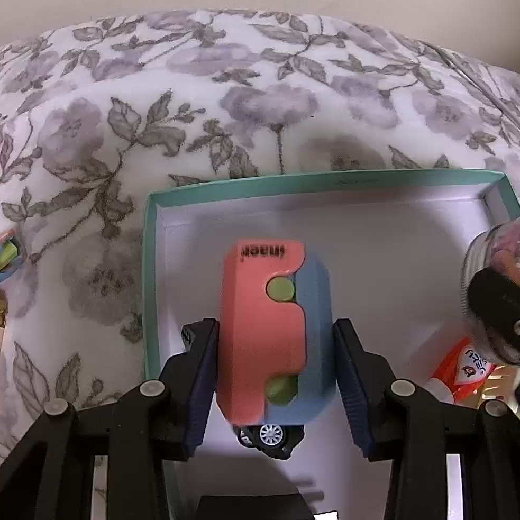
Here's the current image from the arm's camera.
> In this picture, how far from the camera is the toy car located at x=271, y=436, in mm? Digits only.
114
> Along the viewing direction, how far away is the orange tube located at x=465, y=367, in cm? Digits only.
14.0
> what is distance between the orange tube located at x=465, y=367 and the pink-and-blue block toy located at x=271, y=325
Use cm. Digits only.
11.1
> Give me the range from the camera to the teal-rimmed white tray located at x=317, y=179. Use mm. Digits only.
171
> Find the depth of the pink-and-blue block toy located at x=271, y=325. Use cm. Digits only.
11.0
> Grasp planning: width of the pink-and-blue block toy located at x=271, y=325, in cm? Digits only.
4.0
